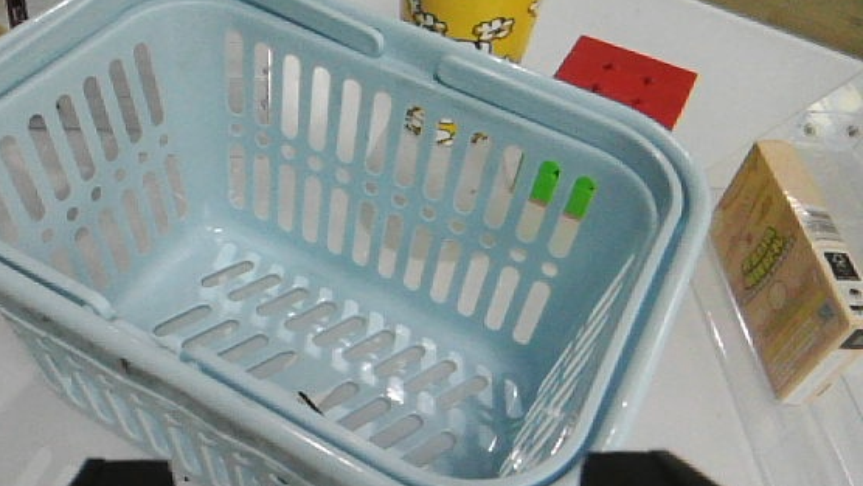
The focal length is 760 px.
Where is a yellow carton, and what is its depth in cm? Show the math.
Pixel: (789, 264)
Edge pixels: (733, 295), (844, 242)
Apparent size = sqrt((844 - 733)^2 + (295 - 242)^2) = 123 px
Physical size ≈ 8.2 cm
Distance = focal length * physical size / apparent size = 760 * 8.2 / 123 = 50.7 cm
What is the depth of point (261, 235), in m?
0.520
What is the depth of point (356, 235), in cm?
47.6
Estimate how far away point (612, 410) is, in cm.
25.6
